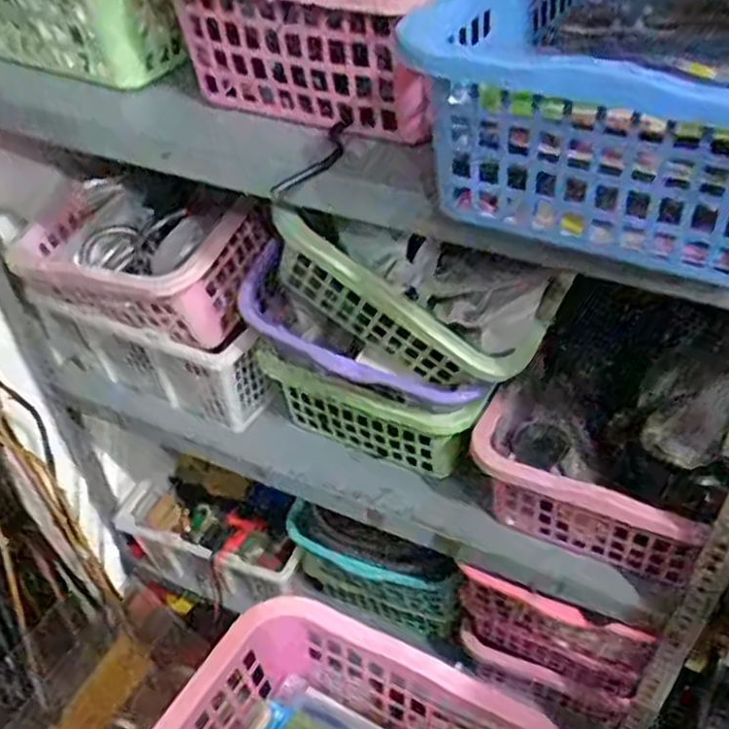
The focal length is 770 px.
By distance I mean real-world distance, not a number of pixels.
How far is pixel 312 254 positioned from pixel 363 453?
350 mm

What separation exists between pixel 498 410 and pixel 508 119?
416 millimetres

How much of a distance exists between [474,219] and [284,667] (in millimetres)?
466

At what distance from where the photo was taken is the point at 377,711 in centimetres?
70.0

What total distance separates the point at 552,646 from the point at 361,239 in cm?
63.7

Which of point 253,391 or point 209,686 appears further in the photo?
point 253,391

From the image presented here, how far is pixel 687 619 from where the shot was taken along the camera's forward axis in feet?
2.720

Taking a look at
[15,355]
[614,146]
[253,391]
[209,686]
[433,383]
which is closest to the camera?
[614,146]

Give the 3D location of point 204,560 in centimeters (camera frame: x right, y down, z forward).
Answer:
(-28.6, 35.3, 137.6)

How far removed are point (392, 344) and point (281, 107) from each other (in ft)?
0.909

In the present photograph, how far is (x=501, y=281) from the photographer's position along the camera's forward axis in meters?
0.791

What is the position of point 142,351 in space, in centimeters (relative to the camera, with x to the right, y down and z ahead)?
(-30.3, -1.5, 108.3)

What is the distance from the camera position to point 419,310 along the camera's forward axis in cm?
79.7

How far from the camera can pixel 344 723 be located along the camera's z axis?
0.694 metres

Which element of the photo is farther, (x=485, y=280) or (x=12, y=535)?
(x=12, y=535)

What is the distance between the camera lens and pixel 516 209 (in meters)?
0.583

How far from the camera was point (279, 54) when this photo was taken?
734 mm

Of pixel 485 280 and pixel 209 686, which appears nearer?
pixel 209 686

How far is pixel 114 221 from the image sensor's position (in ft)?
3.552

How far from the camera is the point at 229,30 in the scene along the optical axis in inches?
29.46

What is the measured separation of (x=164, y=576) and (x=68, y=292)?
25.89 inches

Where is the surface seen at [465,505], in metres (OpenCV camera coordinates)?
(0.132, 0.184, 0.989)

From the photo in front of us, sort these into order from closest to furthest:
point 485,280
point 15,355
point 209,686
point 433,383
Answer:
point 209,686 < point 485,280 < point 433,383 < point 15,355
